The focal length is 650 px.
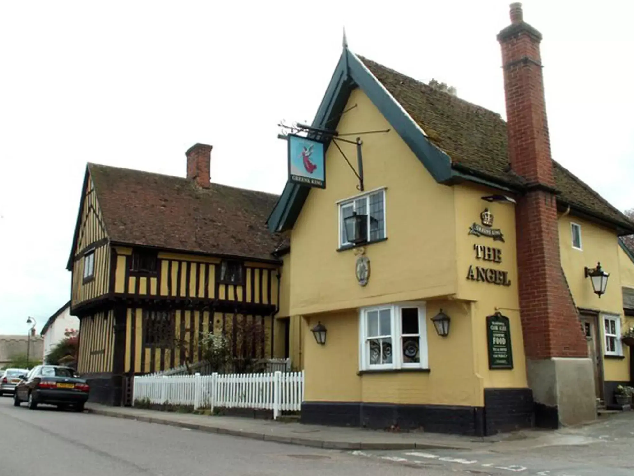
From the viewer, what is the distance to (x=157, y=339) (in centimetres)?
2484

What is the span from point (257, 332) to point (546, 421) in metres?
14.4

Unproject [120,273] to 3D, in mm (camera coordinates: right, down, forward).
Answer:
(-7324, 1308, 24218)

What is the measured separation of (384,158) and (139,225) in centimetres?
1392

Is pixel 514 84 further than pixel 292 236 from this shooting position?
No

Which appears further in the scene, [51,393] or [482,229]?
[51,393]

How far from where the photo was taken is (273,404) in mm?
16635

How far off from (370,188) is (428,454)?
20.9 feet

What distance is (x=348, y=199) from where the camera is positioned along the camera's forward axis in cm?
1546

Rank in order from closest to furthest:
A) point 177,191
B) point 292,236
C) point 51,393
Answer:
point 292,236, point 51,393, point 177,191

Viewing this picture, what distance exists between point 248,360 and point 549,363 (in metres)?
12.1

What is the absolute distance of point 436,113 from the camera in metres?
15.3

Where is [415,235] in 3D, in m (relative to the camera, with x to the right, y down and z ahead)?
(2.03, -0.05, 13.48)

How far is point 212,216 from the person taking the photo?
93.7 feet

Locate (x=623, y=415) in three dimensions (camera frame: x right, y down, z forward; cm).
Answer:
(680, 394, 1447)

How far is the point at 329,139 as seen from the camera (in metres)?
16.1

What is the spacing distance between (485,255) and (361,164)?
12.3ft

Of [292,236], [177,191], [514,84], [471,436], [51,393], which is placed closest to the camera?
[471,436]

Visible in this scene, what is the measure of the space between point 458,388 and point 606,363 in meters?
5.83

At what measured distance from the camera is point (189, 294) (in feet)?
84.0

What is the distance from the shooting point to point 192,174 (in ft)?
102

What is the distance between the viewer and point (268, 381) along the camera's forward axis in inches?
668

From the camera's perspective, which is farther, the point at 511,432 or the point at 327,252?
the point at 327,252
